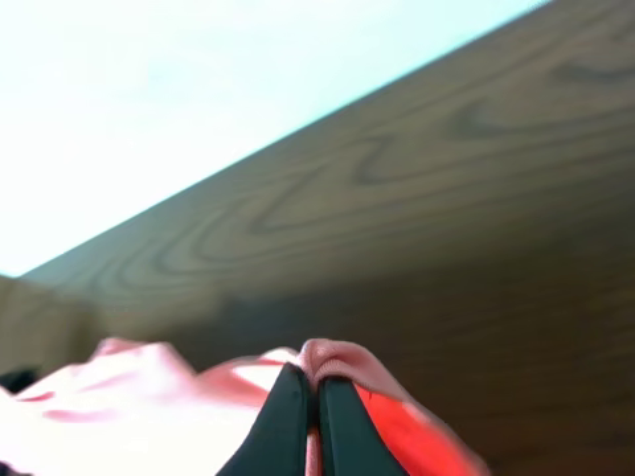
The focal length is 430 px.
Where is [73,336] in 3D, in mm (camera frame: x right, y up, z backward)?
(-389, -157, -678)

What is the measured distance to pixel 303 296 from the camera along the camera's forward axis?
37.2 centimetres

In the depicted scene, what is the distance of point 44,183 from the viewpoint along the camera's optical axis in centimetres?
62.6

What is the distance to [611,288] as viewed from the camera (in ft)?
0.74

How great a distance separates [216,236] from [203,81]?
17.3 centimetres

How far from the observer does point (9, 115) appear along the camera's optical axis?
1.596ft

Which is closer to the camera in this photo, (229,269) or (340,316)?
(340,316)

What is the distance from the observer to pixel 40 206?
695 millimetres

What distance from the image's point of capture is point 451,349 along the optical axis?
0.27 metres

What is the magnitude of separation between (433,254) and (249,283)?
19.7 centimetres

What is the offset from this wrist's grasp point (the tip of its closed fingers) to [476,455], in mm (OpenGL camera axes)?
(90, -87, -144)

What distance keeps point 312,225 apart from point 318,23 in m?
0.17

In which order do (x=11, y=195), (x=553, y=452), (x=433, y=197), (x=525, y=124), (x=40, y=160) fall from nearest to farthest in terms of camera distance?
(x=553, y=452), (x=525, y=124), (x=433, y=197), (x=40, y=160), (x=11, y=195)

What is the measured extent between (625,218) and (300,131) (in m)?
0.32

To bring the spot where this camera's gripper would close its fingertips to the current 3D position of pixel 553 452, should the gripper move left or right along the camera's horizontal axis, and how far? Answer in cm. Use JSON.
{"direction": "right", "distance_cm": 12.1}

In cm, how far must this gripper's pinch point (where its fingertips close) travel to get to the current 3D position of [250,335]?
31.5

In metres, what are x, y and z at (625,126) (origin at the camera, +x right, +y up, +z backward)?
(0.180, 0.065, -0.250)

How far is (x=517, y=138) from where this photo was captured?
292 millimetres

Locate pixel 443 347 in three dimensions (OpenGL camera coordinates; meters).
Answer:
(0.081, -0.070, -0.275)

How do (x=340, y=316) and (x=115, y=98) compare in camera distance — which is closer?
(x=340, y=316)

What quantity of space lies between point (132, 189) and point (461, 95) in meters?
0.48

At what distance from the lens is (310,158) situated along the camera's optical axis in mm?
436

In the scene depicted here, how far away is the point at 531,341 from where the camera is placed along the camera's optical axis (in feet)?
0.80

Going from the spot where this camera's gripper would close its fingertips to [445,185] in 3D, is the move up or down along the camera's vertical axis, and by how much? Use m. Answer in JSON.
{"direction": "up", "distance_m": 0.073}

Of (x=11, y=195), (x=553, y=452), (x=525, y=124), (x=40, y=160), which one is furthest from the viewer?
(x=11, y=195)

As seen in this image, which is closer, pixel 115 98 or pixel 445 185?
pixel 445 185
